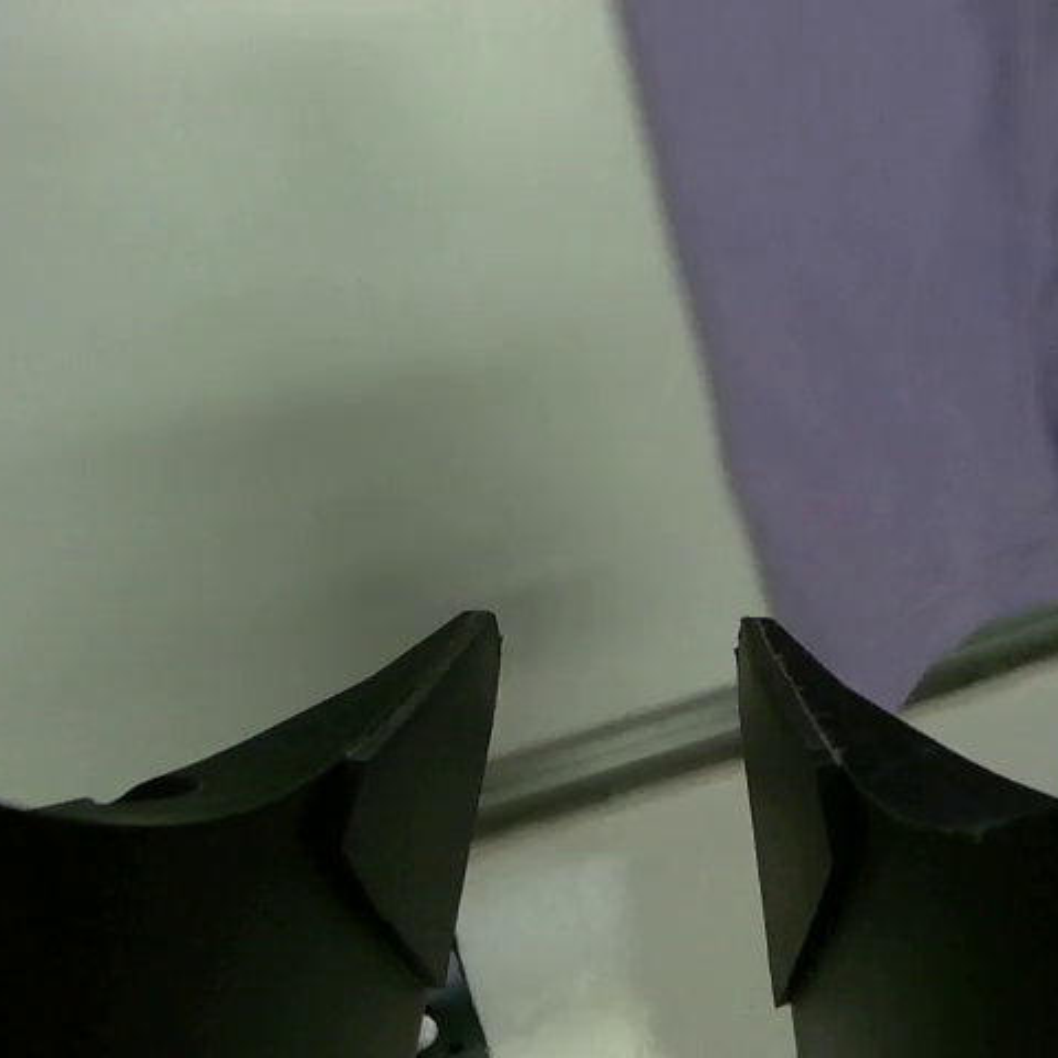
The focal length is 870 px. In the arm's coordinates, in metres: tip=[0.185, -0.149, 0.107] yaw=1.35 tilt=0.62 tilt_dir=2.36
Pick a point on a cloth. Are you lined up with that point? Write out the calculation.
Cloth: at (1026, 254)
Where the gripper would land if lowered straight down: (511, 491)
Gap right in the picture ≈ 0.147 m
Gap up in the picture ≈ 0.056 m
Picture right, in the arm's axes = (cos(yaw), sin(yaw)) = (cos(1.35), sin(1.35)) = (0.219, 0.976)
Picture up, in the arm's axes = (-sin(yaw), cos(yaw)) = (-0.976, 0.219)
Move = gap right × picture right + gap up × picture up = 0.147 × (0.219, 0.976) + 0.056 × (-0.976, 0.219) = (-0.022, 0.156) m
Goal = tip + move = (0.185, -0.149) + (-0.022, 0.156) = (0.163, 0.007) m
Length of the move = √((-0.022)² + 0.156²) = 0.158 m
Lined up (within 0.02 m)? 0.158 ≥ 0.02, so no
